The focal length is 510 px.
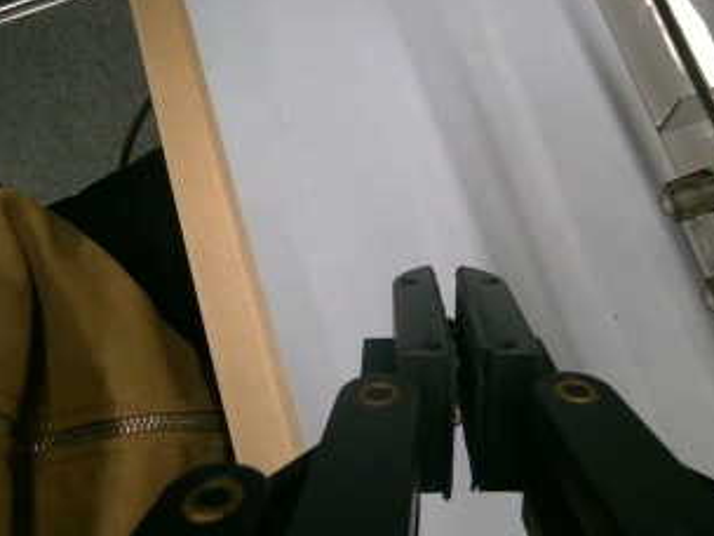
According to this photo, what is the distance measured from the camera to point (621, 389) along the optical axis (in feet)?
0.581

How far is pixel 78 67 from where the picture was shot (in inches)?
43.67

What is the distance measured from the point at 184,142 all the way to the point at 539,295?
0.577 feet

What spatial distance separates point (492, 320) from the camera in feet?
0.279

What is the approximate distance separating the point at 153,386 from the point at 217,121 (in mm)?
125

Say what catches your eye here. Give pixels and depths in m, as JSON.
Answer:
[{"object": "tan zipped jacket", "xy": [31, 379], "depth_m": 0.244}]

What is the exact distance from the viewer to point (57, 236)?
0.922ft

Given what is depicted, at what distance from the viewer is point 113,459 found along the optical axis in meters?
0.230

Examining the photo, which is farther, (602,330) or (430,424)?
(602,330)

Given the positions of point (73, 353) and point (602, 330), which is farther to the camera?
point (73, 353)

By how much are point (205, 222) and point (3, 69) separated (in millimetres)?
1195

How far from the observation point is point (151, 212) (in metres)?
0.320

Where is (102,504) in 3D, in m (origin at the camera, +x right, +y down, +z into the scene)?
(-0.108, 0.101, 0.224)

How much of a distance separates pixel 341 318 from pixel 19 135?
1.157 meters

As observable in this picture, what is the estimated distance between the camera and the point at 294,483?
2.57 inches

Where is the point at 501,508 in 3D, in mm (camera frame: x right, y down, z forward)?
(52, 86, 176)

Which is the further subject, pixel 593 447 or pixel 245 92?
pixel 245 92

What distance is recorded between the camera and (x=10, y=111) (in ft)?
3.649
